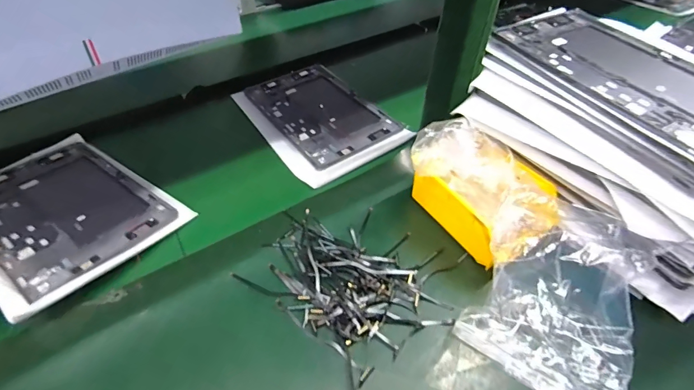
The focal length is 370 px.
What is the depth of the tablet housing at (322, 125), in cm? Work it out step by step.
Edge pixels: (243, 91), (402, 128)
Real size ≈ 28.4 cm
Size in the image = √((402 - 243)² + (128 - 91)²) = 163 px
Distance from the camera = focal length × real size / size in the image = 370 × 28.4 / 163 = 64.5 cm
